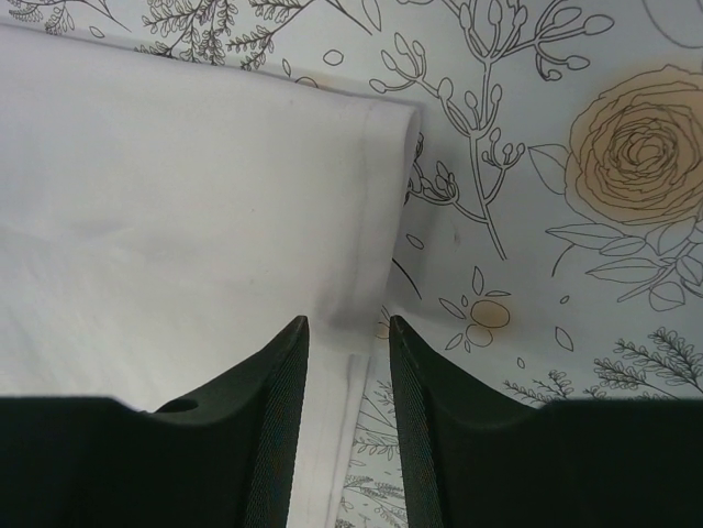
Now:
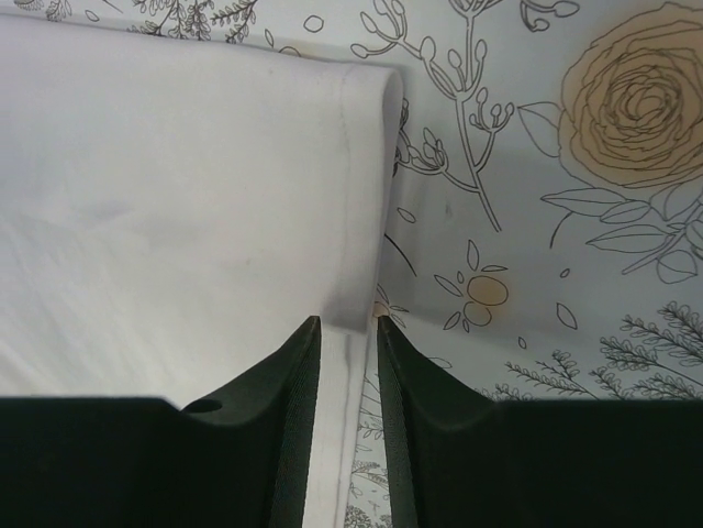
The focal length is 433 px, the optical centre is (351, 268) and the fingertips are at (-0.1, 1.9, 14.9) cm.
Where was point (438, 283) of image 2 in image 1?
[443, 306]
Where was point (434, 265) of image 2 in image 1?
[439, 289]
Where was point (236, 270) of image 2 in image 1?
[238, 288]
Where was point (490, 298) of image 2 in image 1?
[492, 321]
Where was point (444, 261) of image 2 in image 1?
[449, 285]
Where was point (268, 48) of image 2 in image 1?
[284, 77]
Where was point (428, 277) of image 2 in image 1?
[433, 300]
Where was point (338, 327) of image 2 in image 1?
[341, 344]
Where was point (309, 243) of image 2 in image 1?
[314, 264]
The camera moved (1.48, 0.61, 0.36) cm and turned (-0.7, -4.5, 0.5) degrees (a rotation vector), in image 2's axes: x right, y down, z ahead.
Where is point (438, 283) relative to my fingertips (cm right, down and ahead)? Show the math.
Same point in image 1: (443, 306)
Lens distortion: small
Without the rotation = (443, 306) rotated by (0.7, 4.5, -0.5) degrees = (479, 300)
Shift in x = 479 - 438 = 41 px
Pixels from centre = 479 - 351 = 128 px
Depth = (focal length × move right - pixels from centre × move ahead) / shift = (433 × 1.48 - 128 × 0.36) / 41 = (640.84 - 46.08) / 41 = 594.76 / 41 = 14.5 cm
Right of the camera = (x - centre x) × depth / focal length = (438 - 351) × 14.5 / 433 = 2.9 cm
Down from the camera = (y - centre y) × depth / focal length = (283 - 268) × 14.5 / 433 = 0.5 cm
Offset = (right, down, depth) - fingertips = (2.9, 0.5, 14.5) - (-0.1, 1.9, 14.9) = (3.0, -1.4, -0.4) cm
Would the fingertips close on that exact spot? maybe
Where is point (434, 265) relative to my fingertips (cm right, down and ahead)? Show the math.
Same point in image 1: (439, 289)
Lens distortion: small
Without the rotation = (439, 289) rotated by (0.7, 4.5, -0.5) degrees = (475, 283)
Shift in x = 475 - 434 = 41 px
Pixels from centre = 475 - 351 = 124 px
Depth = (focal length × move right - pixels from centre × move ahead) / shift = (433 × 1.48 - 124 × 0.36) / 41 = (640.84 - 44.64) / 41 = 596.2 / 41 = 14.5 cm
Right of the camera = (x - centre x) × depth / focal length = (434 - 351) × 14.5 / 433 = 2.8 cm
Down from the camera = (y - centre y) × depth / focal length = (265 - 268) × 14.5 / 433 = -0.1 cm
Offset = (right, down, depth) - fingertips = (2.8, -0.1, 14.5) - (-0.1, 1.9, 14.9) = (2.9, -2.0, -0.4) cm
Would the fingertips close on that exact spot? maybe
